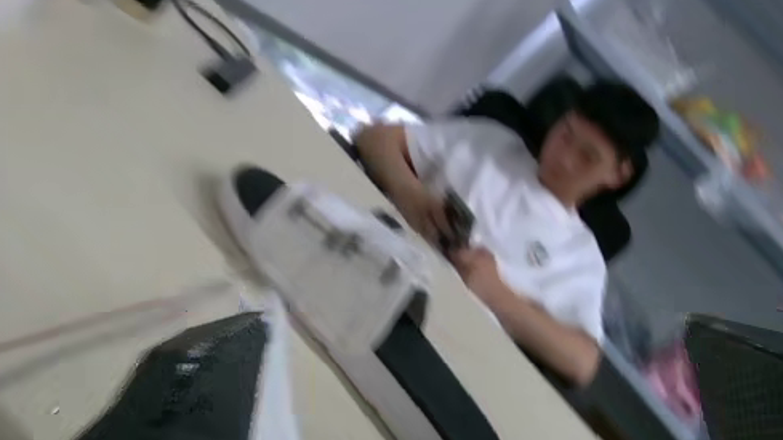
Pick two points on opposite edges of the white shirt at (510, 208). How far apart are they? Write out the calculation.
Physical span ≈ 51.4 cm
Edges: (441, 122), (601, 322)
Span in pixels = √((601 - 441)² + (322 - 122)²) = 256 px
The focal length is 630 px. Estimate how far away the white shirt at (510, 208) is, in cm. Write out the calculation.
Distance from the camera = focal length · physical span / span in pixels = 630 · 51.4 / 256 = 126.5 cm
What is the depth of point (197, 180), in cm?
40.1
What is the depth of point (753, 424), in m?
0.08
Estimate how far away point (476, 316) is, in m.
0.67
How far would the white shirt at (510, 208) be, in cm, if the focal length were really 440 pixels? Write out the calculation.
Distance from the camera = focal length · physical span / span in pixels = 440 · 51.4 / 256 = 88.3 cm
